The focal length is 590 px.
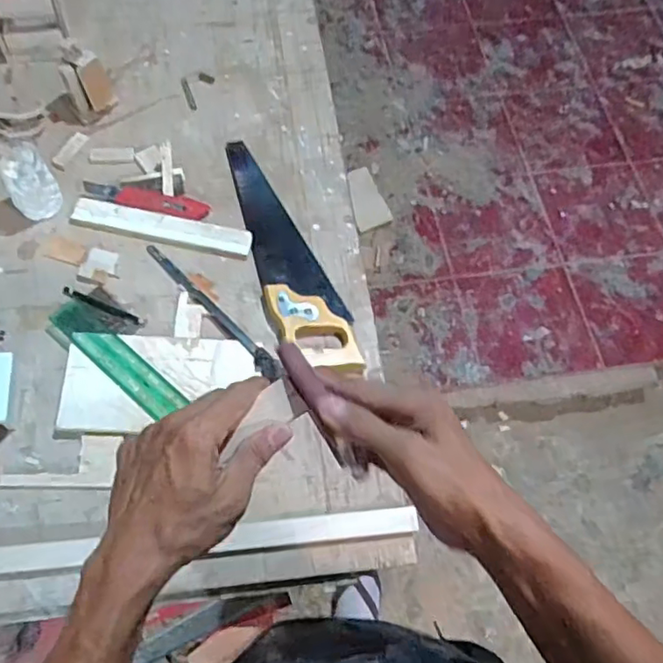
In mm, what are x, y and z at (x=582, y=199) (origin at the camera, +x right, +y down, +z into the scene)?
(716, -377, 1771)

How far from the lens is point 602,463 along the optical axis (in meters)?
1.51

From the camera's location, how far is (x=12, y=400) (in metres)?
0.71

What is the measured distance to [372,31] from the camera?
2.01 meters

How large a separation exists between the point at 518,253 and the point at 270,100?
89.2 cm

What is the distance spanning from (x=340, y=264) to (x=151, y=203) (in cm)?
29.4

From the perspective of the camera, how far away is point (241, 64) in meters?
1.02

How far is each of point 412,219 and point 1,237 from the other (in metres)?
1.10

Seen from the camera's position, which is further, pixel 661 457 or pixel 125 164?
pixel 661 457

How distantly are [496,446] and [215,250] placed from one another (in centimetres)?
97.5

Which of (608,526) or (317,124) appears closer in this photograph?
(317,124)

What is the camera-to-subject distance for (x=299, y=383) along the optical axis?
1.271ft

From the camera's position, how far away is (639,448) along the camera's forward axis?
1.53 m

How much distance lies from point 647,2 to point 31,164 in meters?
2.32

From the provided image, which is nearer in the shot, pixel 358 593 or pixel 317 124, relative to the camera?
pixel 317 124

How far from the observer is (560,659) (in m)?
0.34

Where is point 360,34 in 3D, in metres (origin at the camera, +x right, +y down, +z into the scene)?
(0.089, -0.975, 1.987)

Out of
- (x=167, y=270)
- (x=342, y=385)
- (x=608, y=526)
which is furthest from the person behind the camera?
(x=608, y=526)

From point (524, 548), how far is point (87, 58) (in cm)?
88.5

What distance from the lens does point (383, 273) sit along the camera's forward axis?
155.7 cm

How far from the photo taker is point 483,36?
81.26 inches

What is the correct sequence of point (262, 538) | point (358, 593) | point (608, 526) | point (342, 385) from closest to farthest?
1. point (342, 385)
2. point (262, 538)
3. point (358, 593)
4. point (608, 526)

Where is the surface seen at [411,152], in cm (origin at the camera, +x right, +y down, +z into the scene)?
(22.9, -52.3, 177.3)
